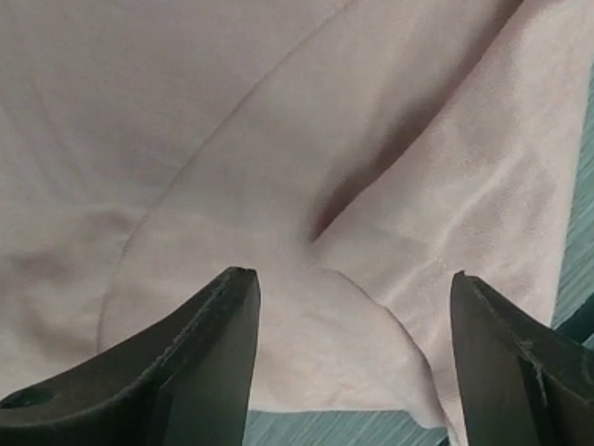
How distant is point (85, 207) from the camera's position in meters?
0.165

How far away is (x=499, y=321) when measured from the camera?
0.103 m

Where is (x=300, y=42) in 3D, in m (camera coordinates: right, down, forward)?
(0.001, -0.041, 0.139)

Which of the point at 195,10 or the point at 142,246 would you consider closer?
the point at 195,10

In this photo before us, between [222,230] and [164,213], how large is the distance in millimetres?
16

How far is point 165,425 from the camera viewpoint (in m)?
0.083

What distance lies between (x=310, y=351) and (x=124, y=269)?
67mm

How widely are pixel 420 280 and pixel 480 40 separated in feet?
0.243

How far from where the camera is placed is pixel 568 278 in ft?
0.637

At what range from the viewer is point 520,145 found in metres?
0.143

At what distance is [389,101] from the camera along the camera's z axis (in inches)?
5.87

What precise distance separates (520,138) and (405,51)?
0.114 ft

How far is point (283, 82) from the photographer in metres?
0.145

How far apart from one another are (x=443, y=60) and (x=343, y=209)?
0.049 m

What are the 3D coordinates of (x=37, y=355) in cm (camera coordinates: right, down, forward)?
(-7.0, 3.6, 17.4)

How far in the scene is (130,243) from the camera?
0.568 ft

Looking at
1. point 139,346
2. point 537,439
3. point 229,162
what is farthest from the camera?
point 229,162

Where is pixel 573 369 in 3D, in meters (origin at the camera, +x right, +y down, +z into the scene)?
(0.039, 0.021, 0.082)

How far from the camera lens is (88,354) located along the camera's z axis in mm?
179

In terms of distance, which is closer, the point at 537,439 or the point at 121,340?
the point at 537,439

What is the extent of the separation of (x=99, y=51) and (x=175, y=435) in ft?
0.293

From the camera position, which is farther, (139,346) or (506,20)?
(506,20)

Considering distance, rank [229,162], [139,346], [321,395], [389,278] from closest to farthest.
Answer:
1. [139,346]
2. [229,162]
3. [389,278]
4. [321,395]
